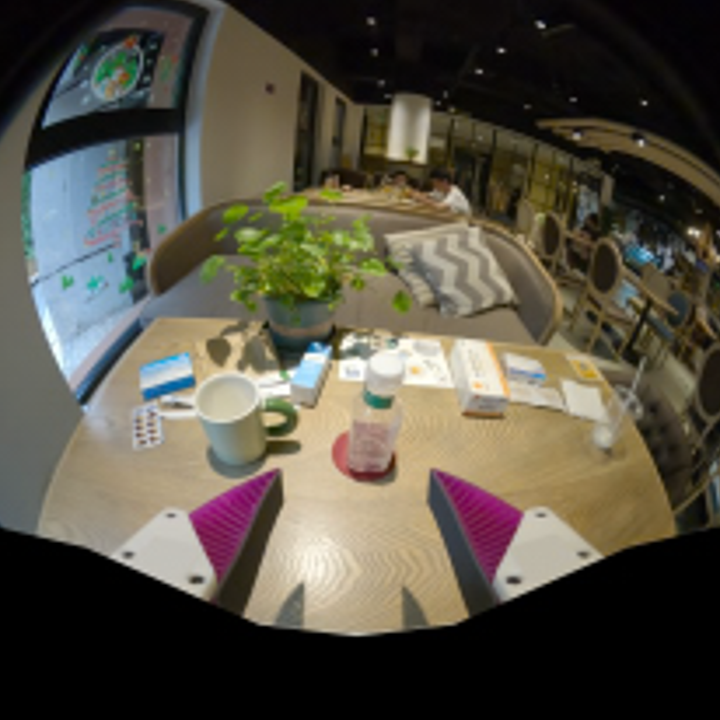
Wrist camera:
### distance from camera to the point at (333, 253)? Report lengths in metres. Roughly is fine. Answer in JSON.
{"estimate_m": 0.48}

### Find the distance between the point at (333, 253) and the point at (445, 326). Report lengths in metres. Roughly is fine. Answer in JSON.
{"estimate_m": 0.77}

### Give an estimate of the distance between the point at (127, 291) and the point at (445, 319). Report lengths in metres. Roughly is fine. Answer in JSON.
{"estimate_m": 1.49}

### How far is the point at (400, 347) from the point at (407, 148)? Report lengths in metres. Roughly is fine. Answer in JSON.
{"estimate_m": 4.97}

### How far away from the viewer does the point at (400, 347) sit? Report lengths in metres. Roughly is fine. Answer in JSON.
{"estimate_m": 0.62}

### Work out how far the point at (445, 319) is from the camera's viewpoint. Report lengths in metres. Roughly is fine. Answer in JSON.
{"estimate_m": 1.19}

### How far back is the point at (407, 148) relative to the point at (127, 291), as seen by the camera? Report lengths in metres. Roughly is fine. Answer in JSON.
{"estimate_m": 2.97}

